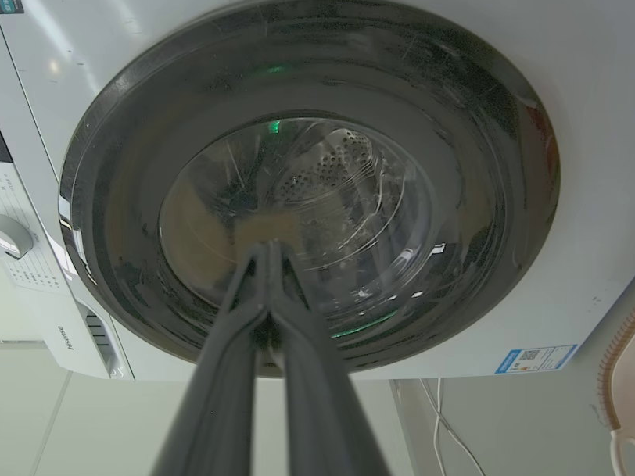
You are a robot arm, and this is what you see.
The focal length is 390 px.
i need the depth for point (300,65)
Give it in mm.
Looks like 285 mm.
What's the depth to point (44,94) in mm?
I'd estimate 312 mm.
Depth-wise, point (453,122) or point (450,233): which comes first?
Point (453,122), by the look of it.
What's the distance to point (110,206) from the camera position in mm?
It's 340 mm away.
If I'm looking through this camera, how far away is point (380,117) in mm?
Its depth is about 333 mm.
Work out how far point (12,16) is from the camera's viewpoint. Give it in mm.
Approximately 275 mm.
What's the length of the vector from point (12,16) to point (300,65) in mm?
Approximately 240 mm.
